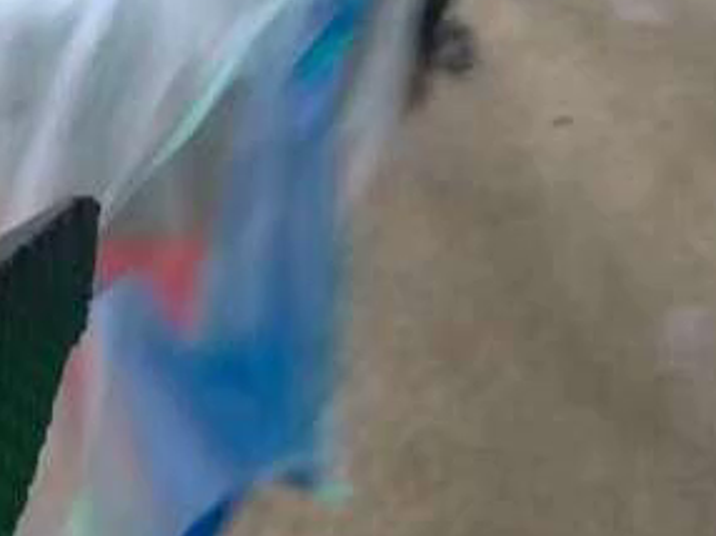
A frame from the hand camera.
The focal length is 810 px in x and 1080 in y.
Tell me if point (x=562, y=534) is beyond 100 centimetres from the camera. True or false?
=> False.
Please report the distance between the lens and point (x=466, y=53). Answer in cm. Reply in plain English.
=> In this image, the depth of point (x=466, y=53) is roughly 56.1 centimetres.
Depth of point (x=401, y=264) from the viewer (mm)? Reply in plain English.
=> Along the camera's viewing axis, point (x=401, y=264) is 497 millimetres out.
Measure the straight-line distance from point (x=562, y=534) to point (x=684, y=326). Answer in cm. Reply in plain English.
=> The Euclidean distance from point (x=562, y=534) to point (x=684, y=326) measures 13.2 centimetres.
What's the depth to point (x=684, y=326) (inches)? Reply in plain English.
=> From where the picture was taken, point (x=684, y=326) is about 19.6 inches away.
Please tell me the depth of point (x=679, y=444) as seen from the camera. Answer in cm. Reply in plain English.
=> Relative to the camera, point (x=679, y=444) sits at a depth of 47.0 centimetres.
